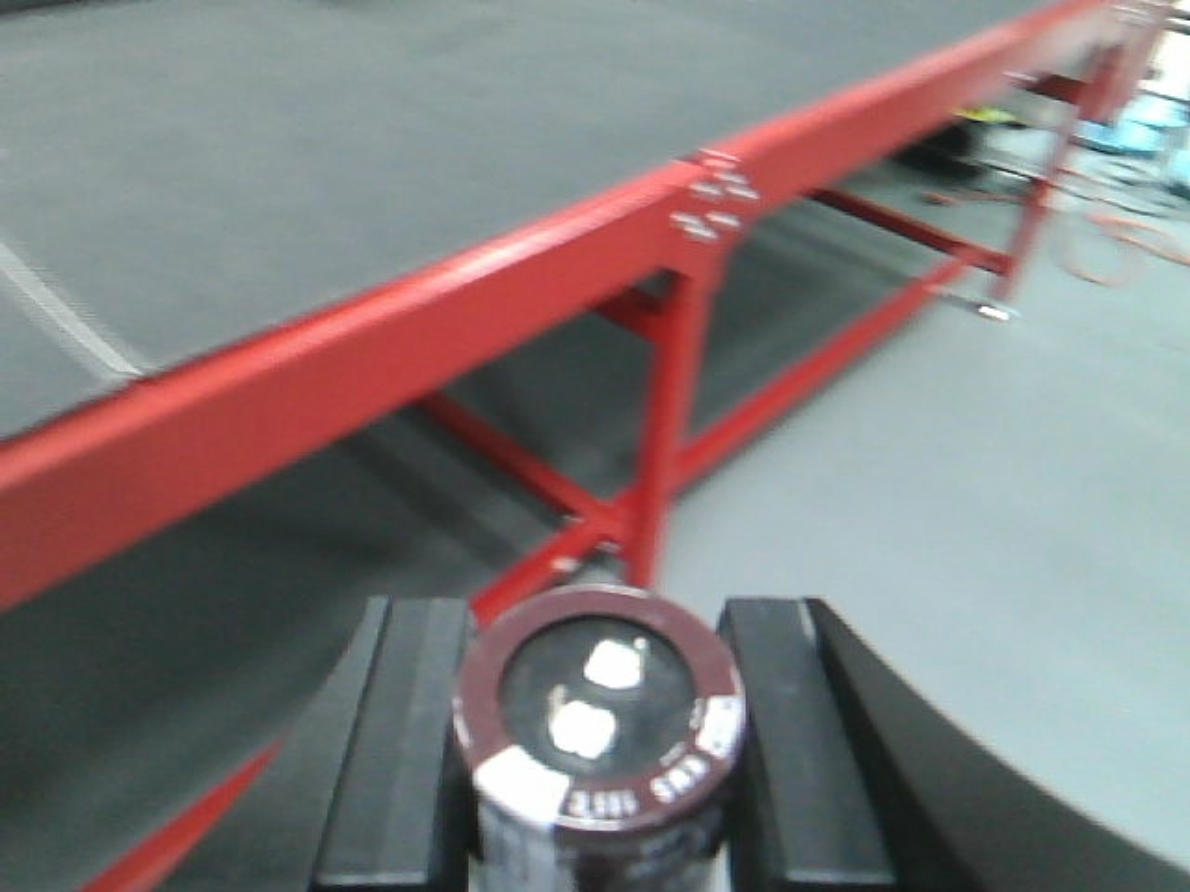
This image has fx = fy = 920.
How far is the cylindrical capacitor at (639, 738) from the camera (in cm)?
9.5
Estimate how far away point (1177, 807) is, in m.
1.241
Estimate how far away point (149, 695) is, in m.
1.292
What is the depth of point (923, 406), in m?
1.937
